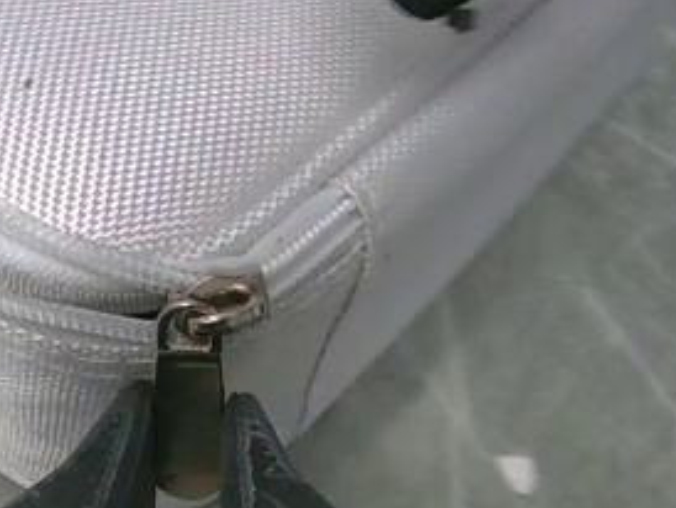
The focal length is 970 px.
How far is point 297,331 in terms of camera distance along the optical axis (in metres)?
0.156

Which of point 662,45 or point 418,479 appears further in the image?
point 662,45

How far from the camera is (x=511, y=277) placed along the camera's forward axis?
0.846 feet

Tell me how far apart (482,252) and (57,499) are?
18.0cm

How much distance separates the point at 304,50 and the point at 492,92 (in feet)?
0.123

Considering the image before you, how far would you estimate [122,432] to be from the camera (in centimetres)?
11.8

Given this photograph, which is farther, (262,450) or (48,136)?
(48,136)

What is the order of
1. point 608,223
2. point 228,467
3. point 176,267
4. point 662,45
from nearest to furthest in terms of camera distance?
point 228,467 < point 176,267 < point 608,223 < point 662,45

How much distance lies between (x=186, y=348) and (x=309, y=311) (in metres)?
0.027

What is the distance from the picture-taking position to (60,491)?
0.097 meters

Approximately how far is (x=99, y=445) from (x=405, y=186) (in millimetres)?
69

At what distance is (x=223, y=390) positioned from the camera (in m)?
0.147

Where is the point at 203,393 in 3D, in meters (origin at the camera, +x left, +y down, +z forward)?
(0.019, 0.019, 0.133)

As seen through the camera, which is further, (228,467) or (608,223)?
(608,223)

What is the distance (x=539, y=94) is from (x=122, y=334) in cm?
9.8

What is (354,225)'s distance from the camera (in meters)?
0.150

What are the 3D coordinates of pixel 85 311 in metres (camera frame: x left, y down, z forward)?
(0.036, 0.008, 0.133)

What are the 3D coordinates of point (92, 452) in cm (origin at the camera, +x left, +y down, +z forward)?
(2.9, 2.3, 11.0)

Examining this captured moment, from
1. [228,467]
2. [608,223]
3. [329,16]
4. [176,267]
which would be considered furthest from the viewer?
[608,223]

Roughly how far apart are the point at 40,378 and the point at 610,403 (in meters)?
0.150

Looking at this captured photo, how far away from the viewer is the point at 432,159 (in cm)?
16.3

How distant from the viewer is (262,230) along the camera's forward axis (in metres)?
0.141

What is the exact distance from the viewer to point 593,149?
0.952ft
